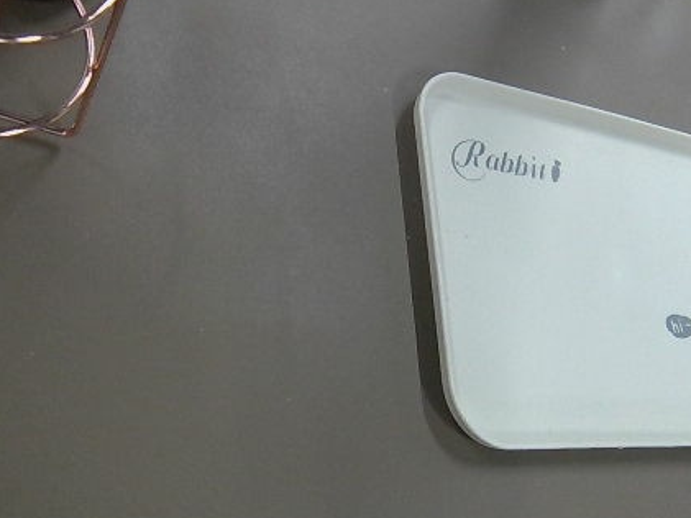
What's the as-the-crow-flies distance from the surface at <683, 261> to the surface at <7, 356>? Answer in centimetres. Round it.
43 cm

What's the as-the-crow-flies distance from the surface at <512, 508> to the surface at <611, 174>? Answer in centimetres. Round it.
24 cm

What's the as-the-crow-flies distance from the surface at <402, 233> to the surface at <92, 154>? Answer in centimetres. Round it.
17 cm

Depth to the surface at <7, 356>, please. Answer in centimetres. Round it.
30 cm

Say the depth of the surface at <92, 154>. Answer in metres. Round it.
0.35 m

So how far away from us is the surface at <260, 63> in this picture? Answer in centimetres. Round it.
41 cm

